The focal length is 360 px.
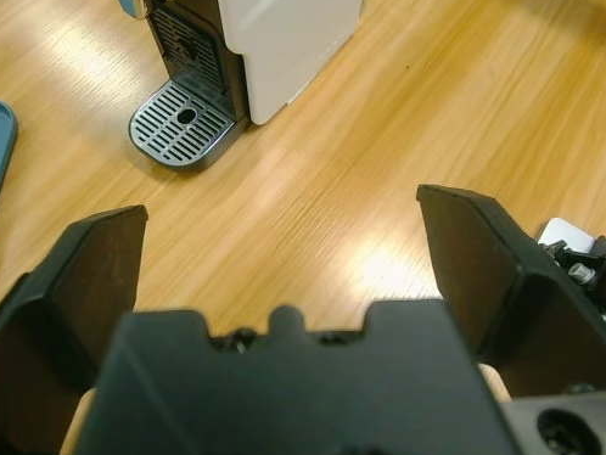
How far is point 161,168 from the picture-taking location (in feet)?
1.130

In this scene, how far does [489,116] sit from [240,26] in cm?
27.7

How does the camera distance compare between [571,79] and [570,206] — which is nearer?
[570,206]

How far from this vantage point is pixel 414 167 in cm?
36.1

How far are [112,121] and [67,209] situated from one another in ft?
0.334

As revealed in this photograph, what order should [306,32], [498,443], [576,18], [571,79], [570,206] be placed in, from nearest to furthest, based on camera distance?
[498,443] → [306,32] → [570,206] → [571,79] → [576,18]

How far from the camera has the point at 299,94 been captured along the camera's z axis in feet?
1.261

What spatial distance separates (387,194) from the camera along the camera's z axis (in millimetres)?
349

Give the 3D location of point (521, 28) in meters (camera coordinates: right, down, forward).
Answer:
(0.255, -0.232, 0.435)

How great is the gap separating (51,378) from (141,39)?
42.4 centimetres

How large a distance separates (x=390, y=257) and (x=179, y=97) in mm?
248

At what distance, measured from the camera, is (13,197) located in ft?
1.064

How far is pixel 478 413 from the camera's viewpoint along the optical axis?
45mm

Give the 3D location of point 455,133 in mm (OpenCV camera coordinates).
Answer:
(155, -96, 378)

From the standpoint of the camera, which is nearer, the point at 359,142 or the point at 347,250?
the point at 347,250

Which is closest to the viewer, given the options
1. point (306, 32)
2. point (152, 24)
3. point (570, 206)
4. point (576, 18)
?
point (152, 24)

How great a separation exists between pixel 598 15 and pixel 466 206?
21.20 inches

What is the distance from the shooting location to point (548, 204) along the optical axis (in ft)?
1.163

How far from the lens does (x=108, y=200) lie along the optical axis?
33.0 centimetres

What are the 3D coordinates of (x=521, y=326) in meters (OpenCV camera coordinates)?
(0.049, 0.022, 0.083)

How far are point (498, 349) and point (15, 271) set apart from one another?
1.198 ft

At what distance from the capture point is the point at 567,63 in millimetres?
419

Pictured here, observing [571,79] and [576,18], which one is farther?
[576,18]
